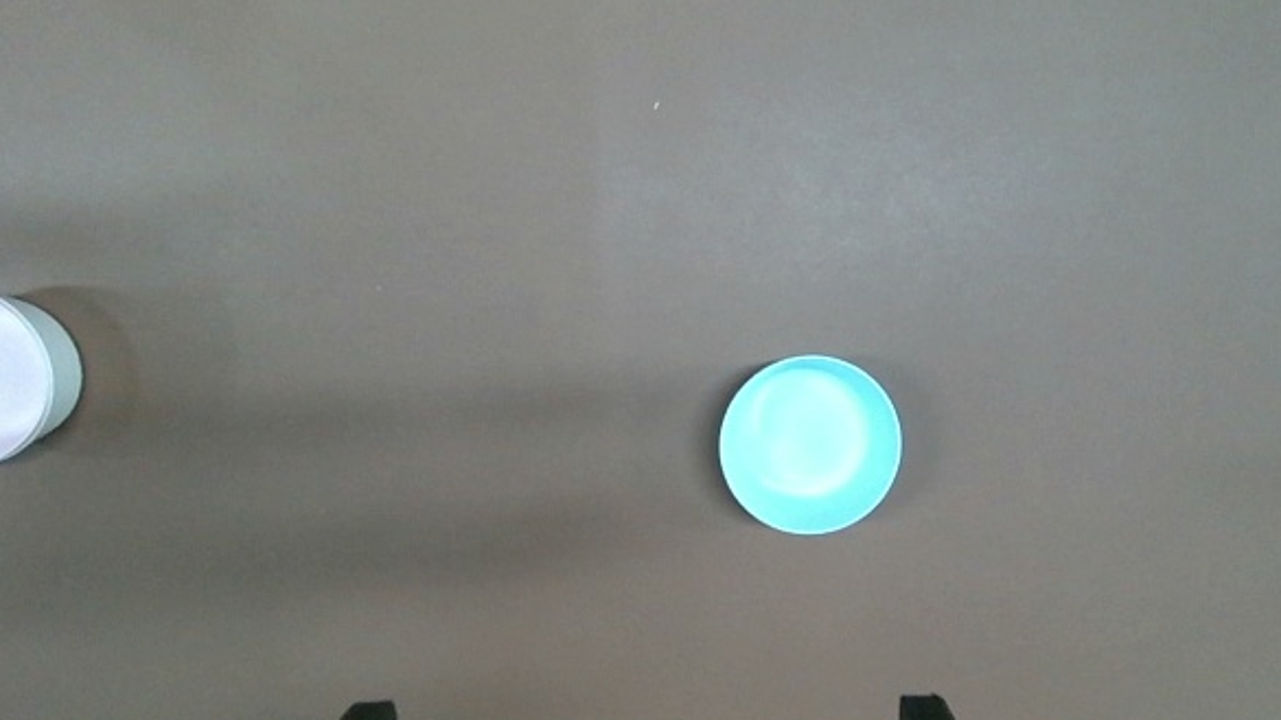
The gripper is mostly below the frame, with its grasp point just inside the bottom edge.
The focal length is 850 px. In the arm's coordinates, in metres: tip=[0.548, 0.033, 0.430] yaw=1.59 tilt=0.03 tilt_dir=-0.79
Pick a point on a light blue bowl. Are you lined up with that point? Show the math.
Light blue bowl: pixel (811, 432)
Where the gripper would land: (697, 406)
Error right in the image ≈ 0.079 m
Error up in the image ≈ -0.018 m
Image right, in the arm's axes = (cos(yaw), sin(yaw)) = (cos(1.59), sin(1.59)) = (-0.019, 1.000)
Image up, in the arm's axes = (-sin(yaw), cos(yaw)) = (-1.000, -0.019)
Move = error right × image right + error up × image up = 0.079 × (-0.019, 1.000) + (-0.018) × (-1.000, -0.019) = (0.016, 0.079) m
New position = tip + move = (0.548, 0.033) + (0.016, 0.079) = (0.564, 0.112) m
Length of the move = √(0.016² + 0.079²) = 0.081 m
Lined up (within 0.02 m)? 0.081 ≥ 0.02, so no
